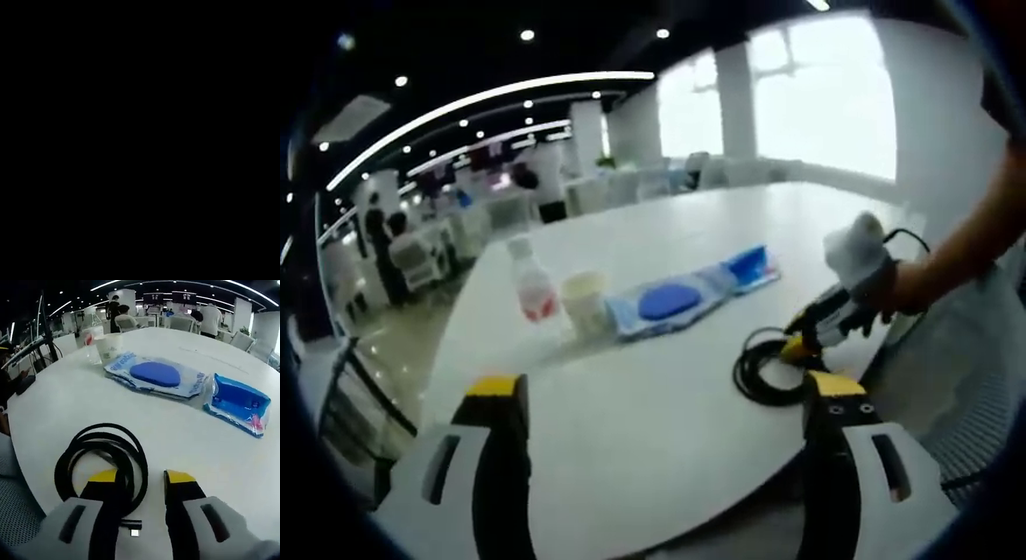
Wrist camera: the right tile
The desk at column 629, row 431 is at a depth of 0.22 m.
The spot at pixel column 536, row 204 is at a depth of 2.47 m.
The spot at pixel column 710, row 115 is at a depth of 3.12 m.
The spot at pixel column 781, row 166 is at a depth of 2.43 m.
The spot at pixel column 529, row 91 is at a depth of 3.46 m.
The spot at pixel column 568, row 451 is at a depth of 0.20 m.
